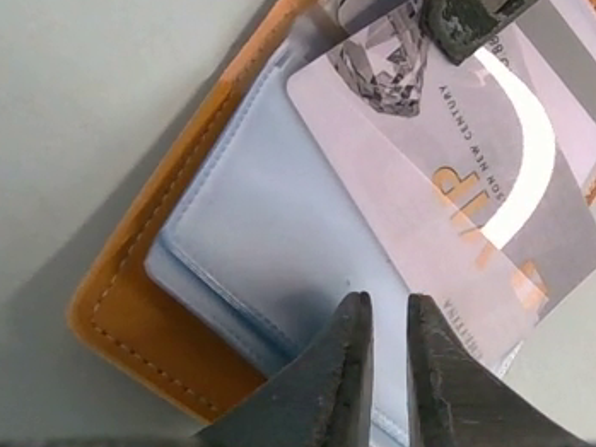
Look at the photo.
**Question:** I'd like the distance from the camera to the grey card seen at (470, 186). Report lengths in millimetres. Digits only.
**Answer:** 174

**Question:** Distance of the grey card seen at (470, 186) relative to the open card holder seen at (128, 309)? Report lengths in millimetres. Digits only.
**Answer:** 85

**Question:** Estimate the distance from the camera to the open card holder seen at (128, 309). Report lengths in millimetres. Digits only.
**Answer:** 132

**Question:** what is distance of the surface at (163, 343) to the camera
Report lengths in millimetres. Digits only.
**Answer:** 135

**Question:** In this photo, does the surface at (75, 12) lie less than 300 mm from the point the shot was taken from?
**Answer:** Yes.

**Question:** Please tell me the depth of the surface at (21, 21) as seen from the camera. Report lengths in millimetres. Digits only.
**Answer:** 131

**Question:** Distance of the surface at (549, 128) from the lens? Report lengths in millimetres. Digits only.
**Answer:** 192

